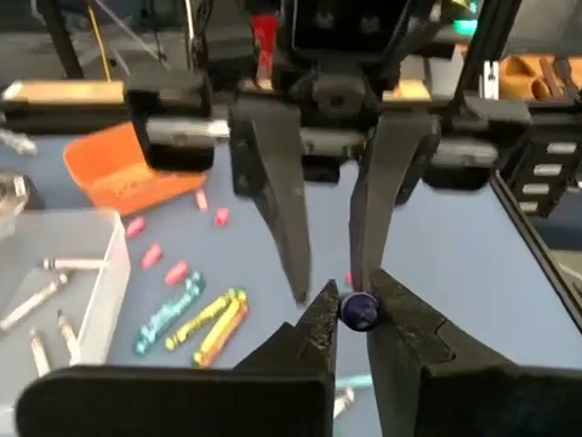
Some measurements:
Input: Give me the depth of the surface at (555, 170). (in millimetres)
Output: 652 mm or so.
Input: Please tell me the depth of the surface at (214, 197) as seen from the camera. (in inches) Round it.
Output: Its depth is about 19 in.
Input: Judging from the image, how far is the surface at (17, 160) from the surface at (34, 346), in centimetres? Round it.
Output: They're about 31 cm apart.
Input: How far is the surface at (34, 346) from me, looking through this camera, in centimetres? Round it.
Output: The depth is 34 cm.
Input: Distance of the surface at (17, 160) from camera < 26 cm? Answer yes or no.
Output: No
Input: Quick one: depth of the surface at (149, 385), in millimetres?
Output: Roughly 34 mm from the viewpoint.
